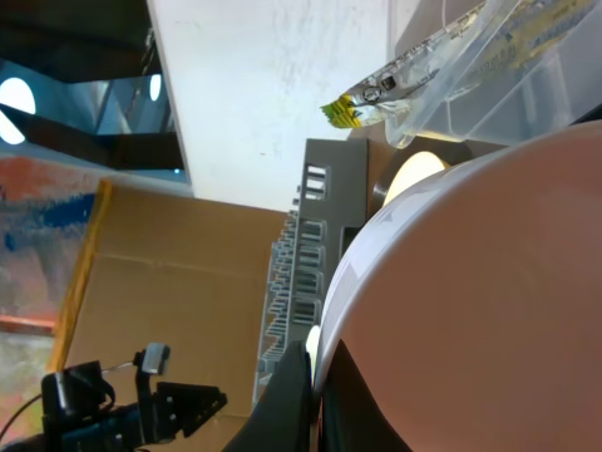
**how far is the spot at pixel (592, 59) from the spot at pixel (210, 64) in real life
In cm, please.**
60.1 cm.

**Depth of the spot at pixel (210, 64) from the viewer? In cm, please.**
68.6 cm.

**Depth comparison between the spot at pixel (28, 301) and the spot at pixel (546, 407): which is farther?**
The spot at pixel (28, 301).

